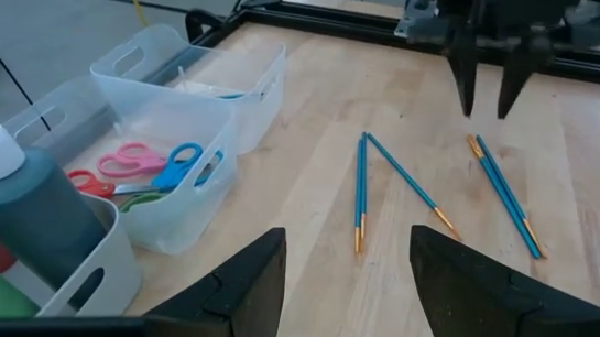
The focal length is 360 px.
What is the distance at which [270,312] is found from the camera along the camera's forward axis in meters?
0.084

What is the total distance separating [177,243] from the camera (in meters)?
0.317

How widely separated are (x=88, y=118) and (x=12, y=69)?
97.82 inches

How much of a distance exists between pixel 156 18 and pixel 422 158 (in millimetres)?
2912

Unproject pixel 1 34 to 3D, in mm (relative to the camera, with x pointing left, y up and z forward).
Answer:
(2126, 953, 2614)

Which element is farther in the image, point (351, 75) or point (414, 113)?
point (351, 75)

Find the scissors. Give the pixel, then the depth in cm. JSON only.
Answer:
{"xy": [138, 171], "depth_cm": 38.4}

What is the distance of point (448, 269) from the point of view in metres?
0.078

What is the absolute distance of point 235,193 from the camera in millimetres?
377

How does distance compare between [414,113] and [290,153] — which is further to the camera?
[414,113]

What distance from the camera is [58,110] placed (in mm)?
382

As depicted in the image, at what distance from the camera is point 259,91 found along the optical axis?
0.394 meters

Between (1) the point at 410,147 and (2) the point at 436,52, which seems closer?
(1) the point at 410,147

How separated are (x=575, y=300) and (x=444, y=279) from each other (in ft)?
0.086

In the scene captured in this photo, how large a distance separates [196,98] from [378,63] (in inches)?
12.68

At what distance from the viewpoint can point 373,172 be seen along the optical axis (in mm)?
394

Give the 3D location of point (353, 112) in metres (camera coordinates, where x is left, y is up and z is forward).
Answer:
(-0.072, 0.073, 0.473)

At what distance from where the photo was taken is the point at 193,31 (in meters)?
0.642
